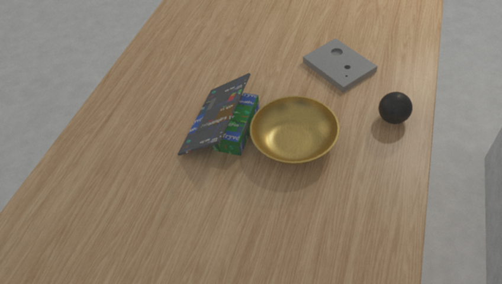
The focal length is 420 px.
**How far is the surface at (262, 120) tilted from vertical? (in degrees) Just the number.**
38

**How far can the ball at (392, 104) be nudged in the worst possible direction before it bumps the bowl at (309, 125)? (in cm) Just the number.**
7.9

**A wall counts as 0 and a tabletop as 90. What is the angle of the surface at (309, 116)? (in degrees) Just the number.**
54

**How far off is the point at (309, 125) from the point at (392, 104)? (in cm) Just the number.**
14.4

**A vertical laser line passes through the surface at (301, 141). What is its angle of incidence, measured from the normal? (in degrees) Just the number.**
0

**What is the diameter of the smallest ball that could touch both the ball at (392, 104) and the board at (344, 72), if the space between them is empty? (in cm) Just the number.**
7.8

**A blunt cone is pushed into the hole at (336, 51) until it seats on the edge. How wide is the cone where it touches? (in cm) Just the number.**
2.4

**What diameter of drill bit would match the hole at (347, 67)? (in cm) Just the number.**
1.3

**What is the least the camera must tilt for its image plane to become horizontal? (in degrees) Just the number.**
39

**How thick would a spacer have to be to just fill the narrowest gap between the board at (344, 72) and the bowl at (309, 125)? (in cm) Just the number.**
7.8

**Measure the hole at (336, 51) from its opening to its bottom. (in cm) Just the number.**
0.7

